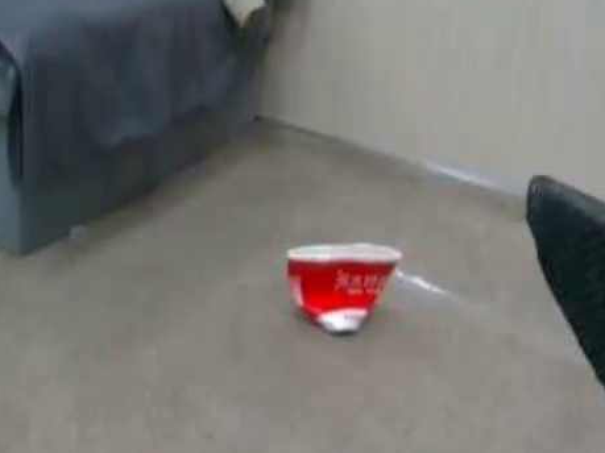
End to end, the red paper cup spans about 13 cm.
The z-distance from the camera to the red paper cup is 88 cm.
